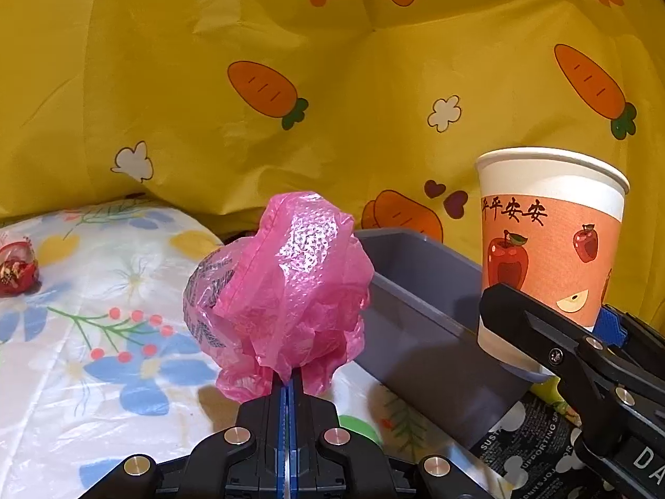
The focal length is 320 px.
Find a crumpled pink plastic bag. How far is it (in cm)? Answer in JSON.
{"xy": [286, 297], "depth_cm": 9.3}
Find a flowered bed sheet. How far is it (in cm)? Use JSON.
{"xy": [29, 371], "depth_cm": 19.1}
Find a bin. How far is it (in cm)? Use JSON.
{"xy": [422, 318], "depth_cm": 22.0}
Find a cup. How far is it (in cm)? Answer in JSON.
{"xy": [554, 245], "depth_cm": 8.0}
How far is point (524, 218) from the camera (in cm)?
8.7
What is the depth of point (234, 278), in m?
0.10
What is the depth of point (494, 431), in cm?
38.3
